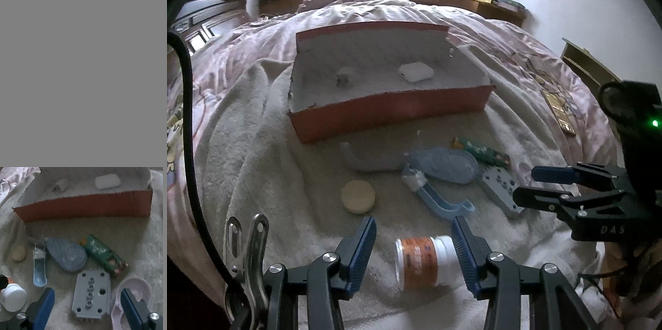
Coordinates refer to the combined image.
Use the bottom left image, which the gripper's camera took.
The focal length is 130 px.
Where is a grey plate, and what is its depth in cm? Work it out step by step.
Pixel: (92, 297)
Edge pixels: (74, 293), (111, 294)
Apparent size = √((111 − 74)² + (294 − 293)²) = 37 px
Actual size ≈ 4.4 cm
Depth = focal length × actual size / apparent size = 130 × 4.4 / 37 = 15.5 cm
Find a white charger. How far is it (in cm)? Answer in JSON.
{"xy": [60, 185], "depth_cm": 28.0}
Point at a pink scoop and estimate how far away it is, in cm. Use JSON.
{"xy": [144, 289], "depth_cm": 13.7}
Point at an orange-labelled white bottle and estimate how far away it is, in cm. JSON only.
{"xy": [13, 297], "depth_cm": 15.5}
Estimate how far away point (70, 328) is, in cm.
13.4
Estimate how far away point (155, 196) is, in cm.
20.8
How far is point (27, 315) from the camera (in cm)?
7.4
